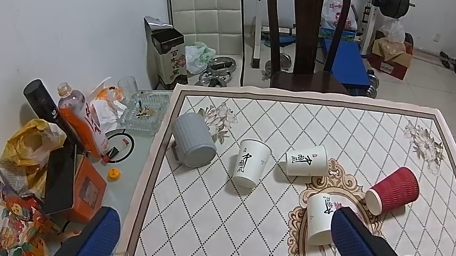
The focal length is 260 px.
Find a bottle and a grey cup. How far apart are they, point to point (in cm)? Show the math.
Bottle: pixel (80, 115), depth ≈ 51.8 cm
Grey cup: pixel (195, 148), depth ≈ 54.2 cm
Difference across the image ≈ 27.3 cm
Depth difference = 54.2 − 51.8 = 2.4 cm
Distance = √(difference across the image² + depth difference²) = √(27.3² + 2.4²) = 27.4 cm
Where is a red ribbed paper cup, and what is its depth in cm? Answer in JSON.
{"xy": [397, 190], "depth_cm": 44.1}
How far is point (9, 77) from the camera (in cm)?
41.6
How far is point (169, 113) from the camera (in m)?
0.71
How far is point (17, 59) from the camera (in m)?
0.43
